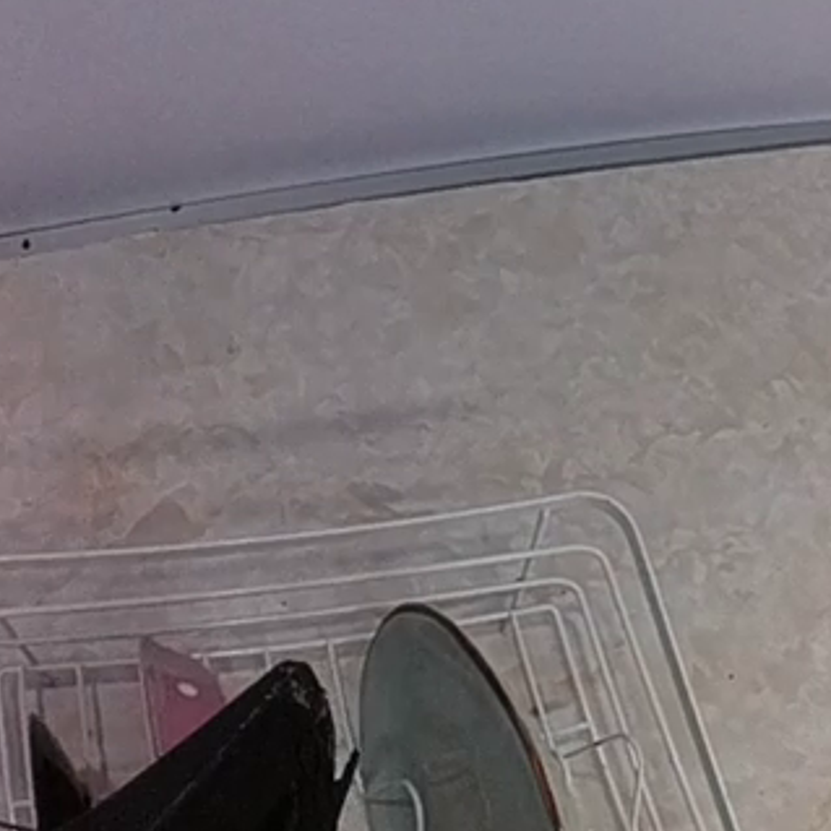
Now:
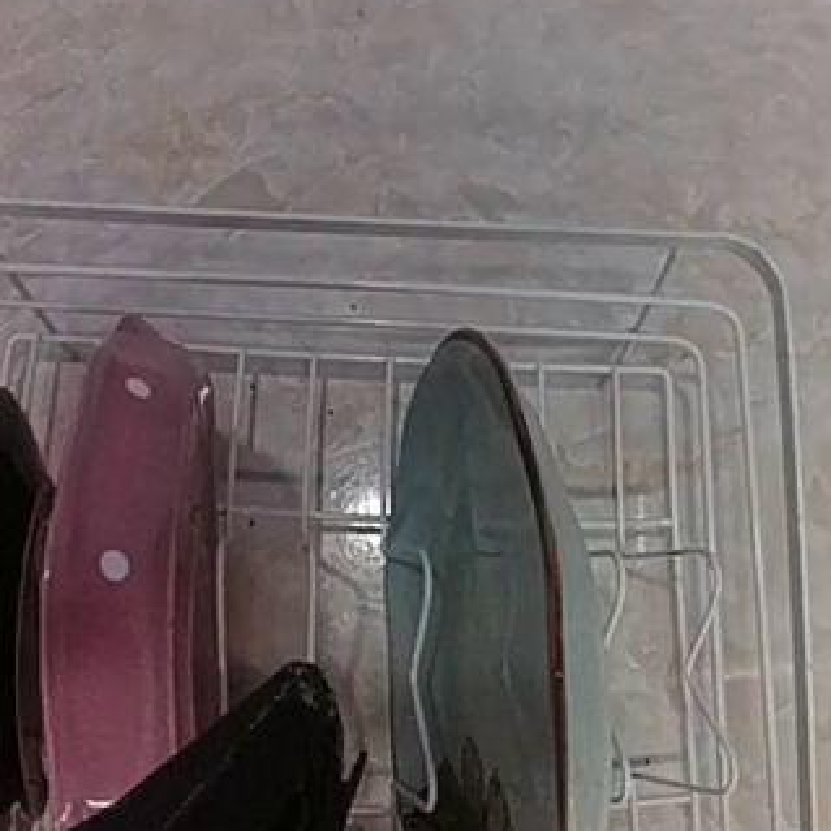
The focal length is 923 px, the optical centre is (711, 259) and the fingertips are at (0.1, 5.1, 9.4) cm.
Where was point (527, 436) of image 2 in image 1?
[489, 670]
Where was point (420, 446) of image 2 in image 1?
[383, 704]
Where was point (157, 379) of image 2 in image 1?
[195, 681]
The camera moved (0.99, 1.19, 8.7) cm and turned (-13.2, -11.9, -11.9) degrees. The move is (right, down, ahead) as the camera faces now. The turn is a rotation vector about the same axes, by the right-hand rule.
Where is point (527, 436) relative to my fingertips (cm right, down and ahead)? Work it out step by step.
In image 1: (489, 670)
Lens distortion: too large to triangulate
Depth ≈ 18.1 cm
Right of the camera ≈ -3.7 cm
Down from the camera ≈ 3.6 cm
From the fingertips = (right, down, depth) − fingertips = (-3.7, 3.6, 18.1) − (0.1, 5.1, 9.4) = (-3.8, -1.5, 8.7) cm
Would closing now pinch that exact spot? no
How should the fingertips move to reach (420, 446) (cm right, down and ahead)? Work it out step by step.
In image 1: (383, 704)
Lens distortion: too large to triangulate
Depth ≈ 27.0 cm
Right of the camera ≈ -8.9 cm
Down from the camera ≈ 5.7 cm
From the fingertips = (right, down, depth) − fingertips = (-8.9, 5.7, 27.0) − (0.1, 5.1, 9.4) = (-9.0, 0.6, 17.6) cm
Would closing now pinch that exact spot? no
